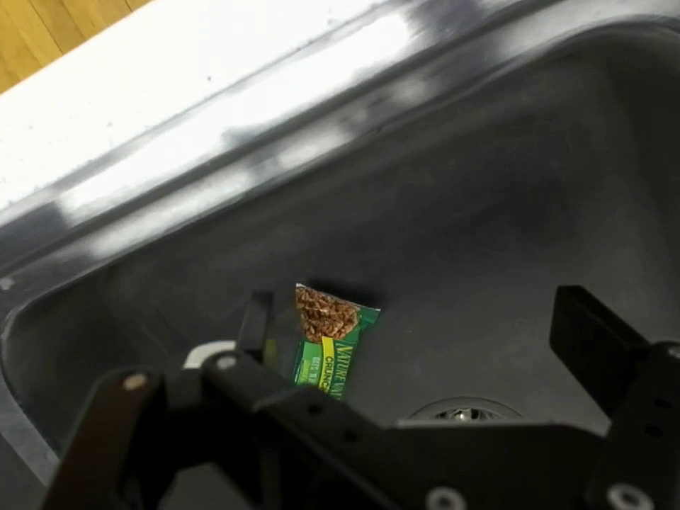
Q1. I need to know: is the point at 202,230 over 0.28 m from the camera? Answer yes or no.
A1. Yes.

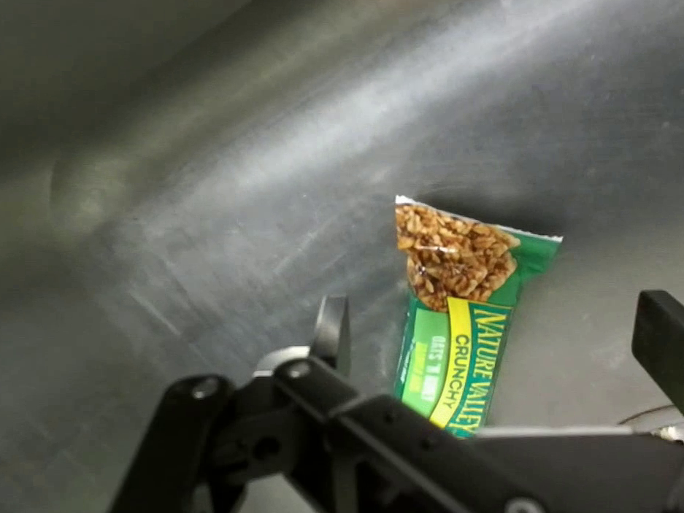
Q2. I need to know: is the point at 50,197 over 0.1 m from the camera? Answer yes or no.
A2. Yes.

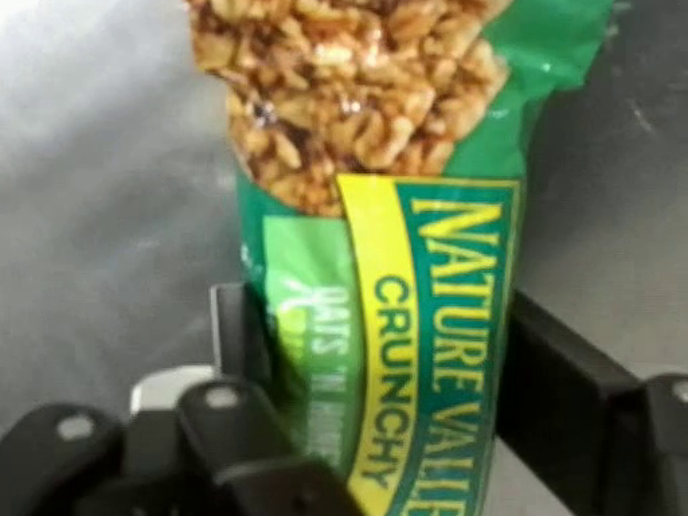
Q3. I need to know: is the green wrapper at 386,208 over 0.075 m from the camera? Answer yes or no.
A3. Yes.

